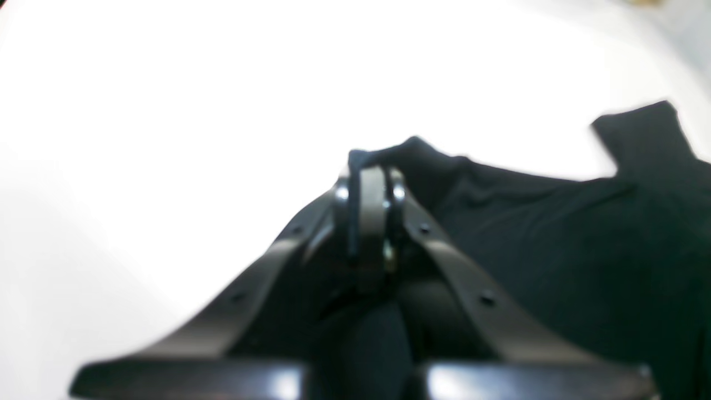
Question: Estimate the distance between the camera and the spot at pixel <367, 224>.
Answer: About 99 millimetres.

Question: Estimate the distance between the camera and the spot at pixel <239, 102>.
Answer: About 269 millimetres.

Question: Estimate the distance between the camera and the spot at pixel <80, 181>.
Answer: About 212 millimetres.

Question: Estimate the distance between the camera and the spot at pixel <667, 255>.
Answer: About 290 millimetres.

Question: Estimate the distance between the camera and the spot at pixel <174, 151>.
Answer: About 235 millimetres.

